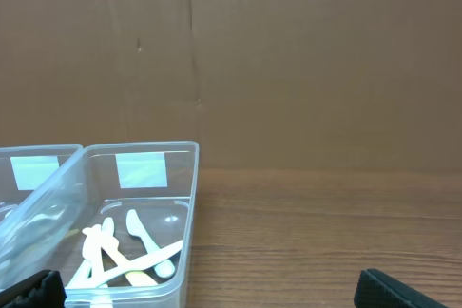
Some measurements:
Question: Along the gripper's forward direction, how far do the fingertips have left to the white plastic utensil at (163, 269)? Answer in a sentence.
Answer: Measured along the approach axis, the fingertips are short of the white plastic utensil at (163, 269) by 0.209 metres.

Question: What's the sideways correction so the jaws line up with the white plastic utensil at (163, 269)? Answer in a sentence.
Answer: The TCP must translate sideways to align with the white plastic utensil at (163, 269), by 0.051 metres left.

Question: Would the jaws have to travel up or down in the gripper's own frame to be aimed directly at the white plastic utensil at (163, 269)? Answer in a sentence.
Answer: In gripper coordinates, pointing straight at the white plastic utensil at (163, 269) requires the gripper to move down.

